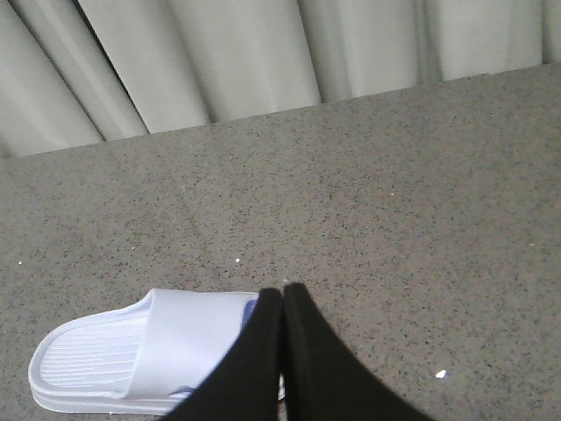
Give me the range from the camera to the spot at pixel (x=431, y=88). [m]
Close to 0.583 metres.
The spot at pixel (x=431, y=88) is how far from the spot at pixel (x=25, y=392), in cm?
About 57.3 centimetres.
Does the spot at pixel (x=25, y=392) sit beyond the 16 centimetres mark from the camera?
Yes.
